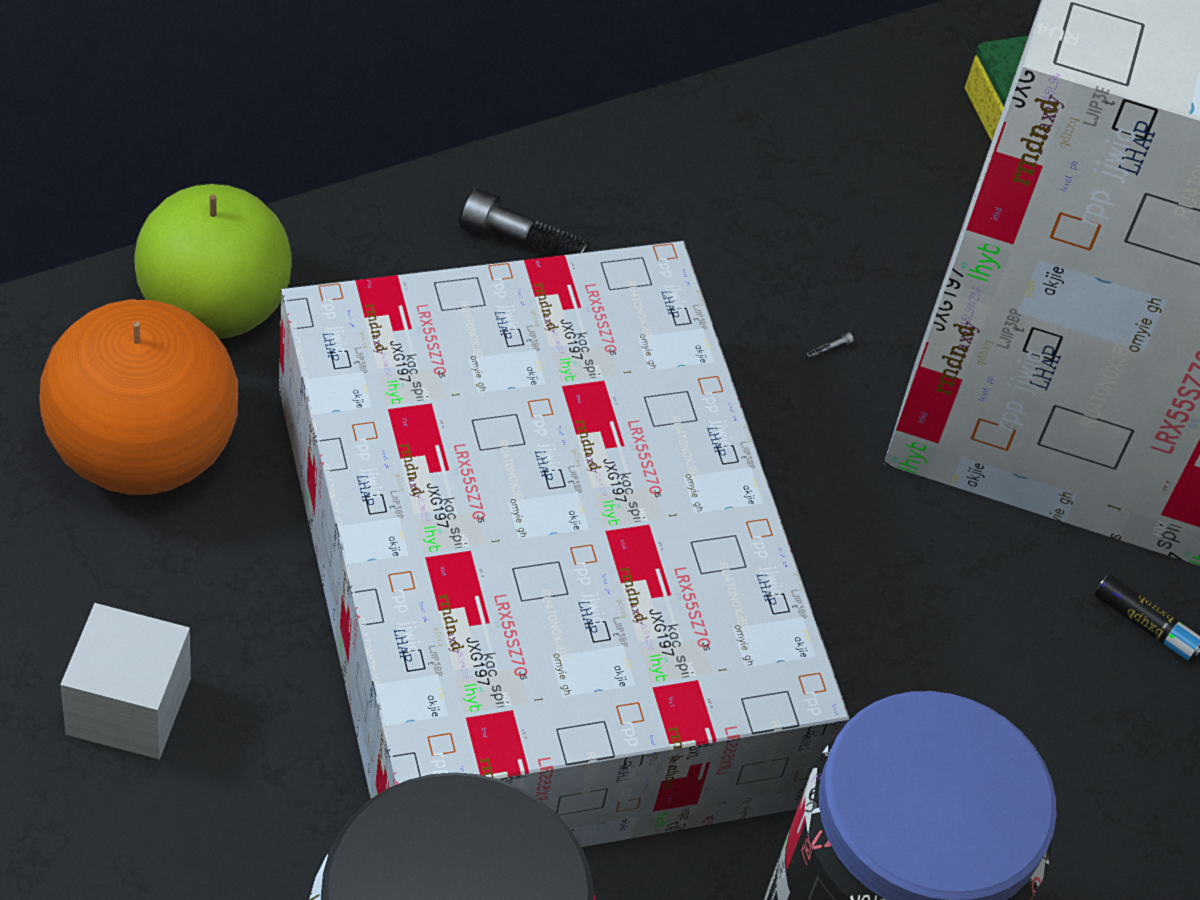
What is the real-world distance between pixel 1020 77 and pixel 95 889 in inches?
16.41

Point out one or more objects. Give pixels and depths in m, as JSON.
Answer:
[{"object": "box", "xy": [554, 541], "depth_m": 0.915}, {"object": "bolt", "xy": [831, 345], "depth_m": 1.061}]

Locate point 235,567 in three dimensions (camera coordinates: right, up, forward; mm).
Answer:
(-137, -44, 969)

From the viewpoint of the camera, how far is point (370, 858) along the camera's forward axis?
2.414ft

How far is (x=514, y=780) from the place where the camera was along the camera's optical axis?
862 mm

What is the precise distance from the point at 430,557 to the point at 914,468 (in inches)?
8.82

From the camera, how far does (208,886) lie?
35.11 inches

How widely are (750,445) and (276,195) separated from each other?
61.1 centimetres

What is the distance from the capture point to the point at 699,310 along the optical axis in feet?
3.232

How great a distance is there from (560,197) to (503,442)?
19.1 centimetres

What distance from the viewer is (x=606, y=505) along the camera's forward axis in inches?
36.49

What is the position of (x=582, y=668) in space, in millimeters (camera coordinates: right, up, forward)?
(-6, -75, 886)

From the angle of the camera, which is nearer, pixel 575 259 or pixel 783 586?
pixel 783 586

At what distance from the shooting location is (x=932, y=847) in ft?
2.645

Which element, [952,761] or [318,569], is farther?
[318,569]

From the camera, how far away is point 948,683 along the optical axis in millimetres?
976

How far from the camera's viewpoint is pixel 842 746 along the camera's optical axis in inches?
32.43
